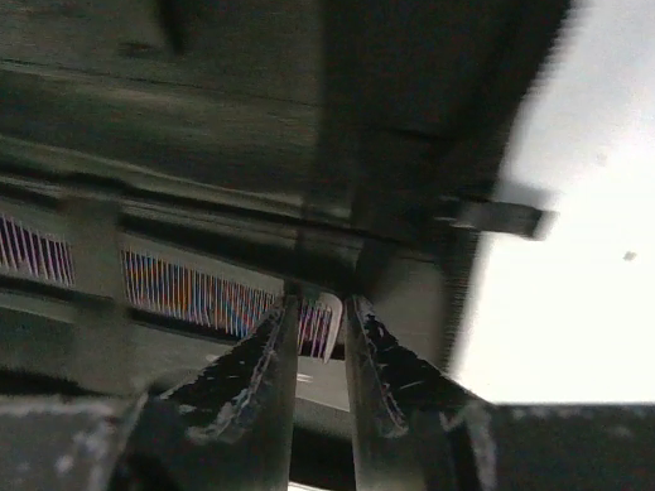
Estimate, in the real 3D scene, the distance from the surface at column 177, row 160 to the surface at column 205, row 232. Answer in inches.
0.8in
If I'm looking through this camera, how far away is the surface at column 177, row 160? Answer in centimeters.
14.4cm
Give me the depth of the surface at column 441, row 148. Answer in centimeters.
12.5cm
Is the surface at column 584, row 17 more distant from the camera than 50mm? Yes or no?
Yes
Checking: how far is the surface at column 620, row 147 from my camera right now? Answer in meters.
0.126m
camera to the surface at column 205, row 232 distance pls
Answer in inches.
5.9in
